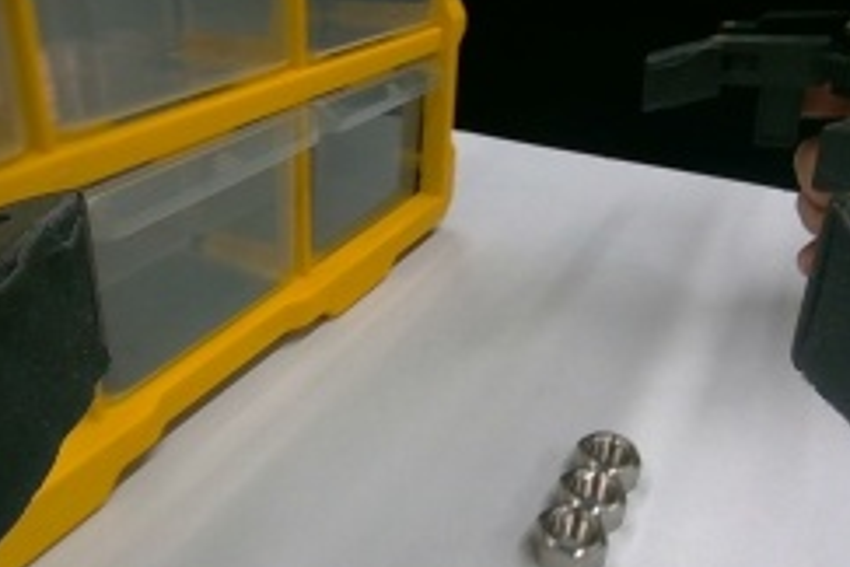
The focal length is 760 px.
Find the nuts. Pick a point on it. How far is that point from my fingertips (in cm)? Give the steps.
Where the fingertips would meet: at (428, 223), depth ≈ 10.8 cm
Nuts: at (589, 502), depth ≈ 25.5 cm
Ahead = object depth - fingertip depth = 25.5 - 10.8 = 14.7 cm
Right of the fingertips ≈ 6.1 cm
Down from the fingertips ≈ 8.7 cm
Distance = sqrt(ahead^2 + right^2 + down^2) = sqrt(14.7^2 + 6.1^2 + 8.7^2) = 18.1 cm
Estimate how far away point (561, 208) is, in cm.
50.2
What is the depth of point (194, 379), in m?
0.291
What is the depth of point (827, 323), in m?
0.085
